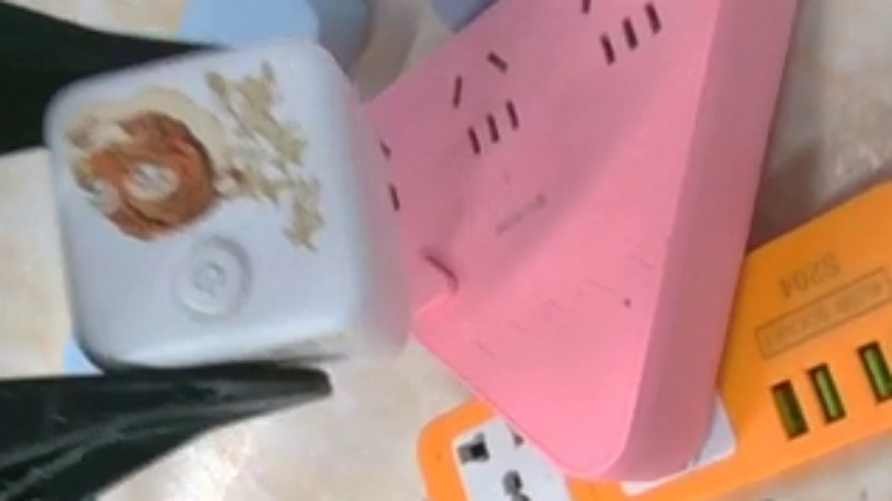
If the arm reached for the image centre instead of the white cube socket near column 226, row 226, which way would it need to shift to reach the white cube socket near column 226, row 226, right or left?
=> Left
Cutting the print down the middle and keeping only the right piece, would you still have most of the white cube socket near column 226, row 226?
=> No
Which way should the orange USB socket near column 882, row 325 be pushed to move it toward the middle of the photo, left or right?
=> Left
